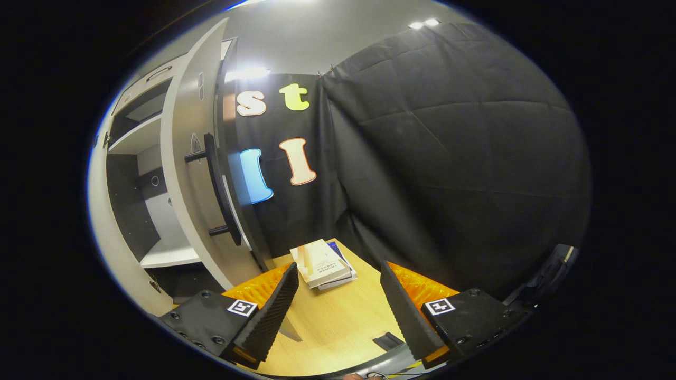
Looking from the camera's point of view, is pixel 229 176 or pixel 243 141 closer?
pixel 229 176

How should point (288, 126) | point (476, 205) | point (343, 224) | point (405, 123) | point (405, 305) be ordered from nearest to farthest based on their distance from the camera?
point (405, 305)
point (476, 205)
point (405, 123)
point (288, 126)
point (343, 224)

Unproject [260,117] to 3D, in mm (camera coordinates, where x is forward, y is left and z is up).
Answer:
(844, 428, 595)

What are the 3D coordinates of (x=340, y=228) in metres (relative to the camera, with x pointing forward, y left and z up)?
(1.349, -0.064, -0.197)

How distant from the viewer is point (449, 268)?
70.7cm

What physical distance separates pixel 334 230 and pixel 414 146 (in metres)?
0.899

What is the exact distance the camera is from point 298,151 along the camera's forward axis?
3.401 ft

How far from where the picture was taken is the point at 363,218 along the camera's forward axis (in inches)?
45.62

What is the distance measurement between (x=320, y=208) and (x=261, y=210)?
42.1 centimetres

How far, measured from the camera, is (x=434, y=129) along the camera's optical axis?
1.800 ft

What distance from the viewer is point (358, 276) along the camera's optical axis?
753 millimetres

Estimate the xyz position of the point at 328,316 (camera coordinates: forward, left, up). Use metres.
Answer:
(0.558, 0.014, -0.499)

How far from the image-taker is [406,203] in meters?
0.846

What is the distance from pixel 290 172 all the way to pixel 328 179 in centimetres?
28.9

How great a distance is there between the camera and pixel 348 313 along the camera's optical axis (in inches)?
22.20

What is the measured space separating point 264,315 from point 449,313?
0.093 metres

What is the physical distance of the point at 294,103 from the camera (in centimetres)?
94.9

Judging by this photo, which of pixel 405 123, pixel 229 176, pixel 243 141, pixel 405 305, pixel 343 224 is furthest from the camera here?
pixel 343 224

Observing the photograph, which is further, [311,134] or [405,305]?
[311,134]

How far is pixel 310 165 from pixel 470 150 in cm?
92.7

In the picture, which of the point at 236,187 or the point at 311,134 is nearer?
the point at 236,187

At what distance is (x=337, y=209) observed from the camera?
128.4 centimetres

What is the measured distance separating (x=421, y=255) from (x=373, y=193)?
19.77 inches
